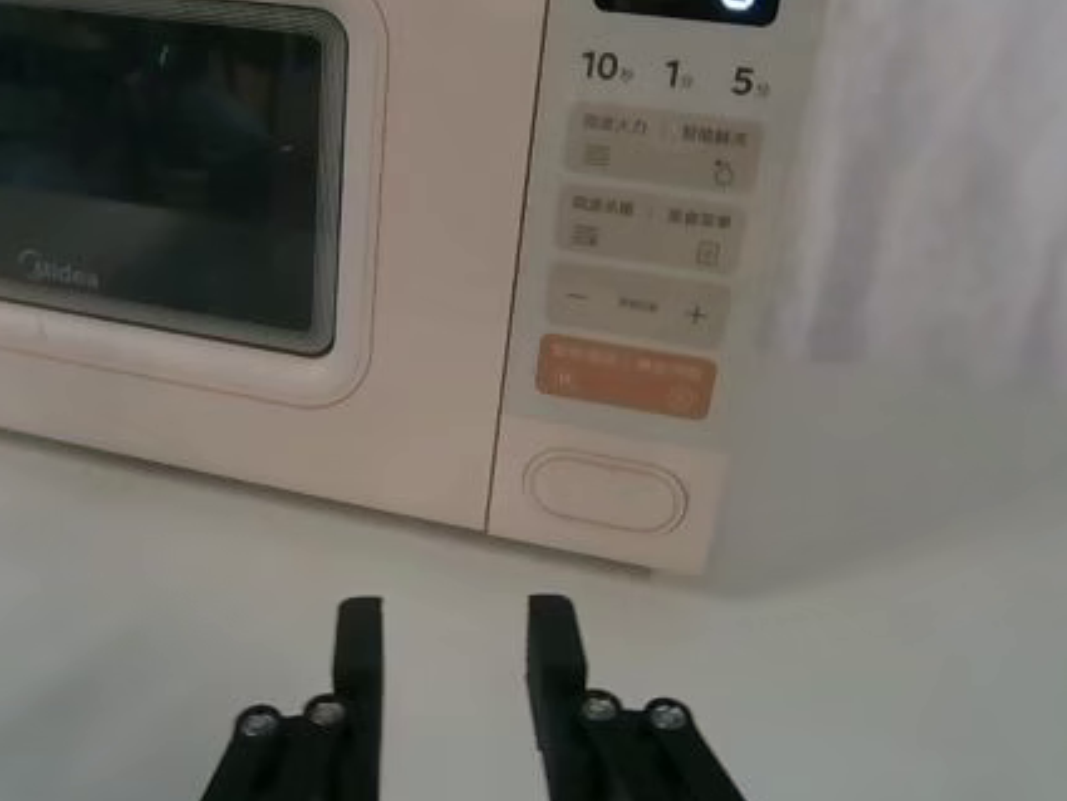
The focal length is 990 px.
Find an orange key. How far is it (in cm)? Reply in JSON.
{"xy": [623, 377], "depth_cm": 33.1}
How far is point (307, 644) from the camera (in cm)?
32.8
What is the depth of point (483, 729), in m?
0.300
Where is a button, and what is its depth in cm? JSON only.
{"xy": [603, 493], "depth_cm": 34.9}
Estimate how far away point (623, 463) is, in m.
0.343
